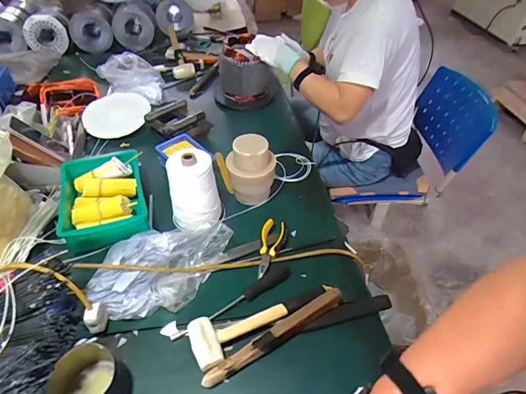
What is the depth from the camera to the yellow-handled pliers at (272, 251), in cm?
77.1
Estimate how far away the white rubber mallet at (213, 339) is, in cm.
64.1
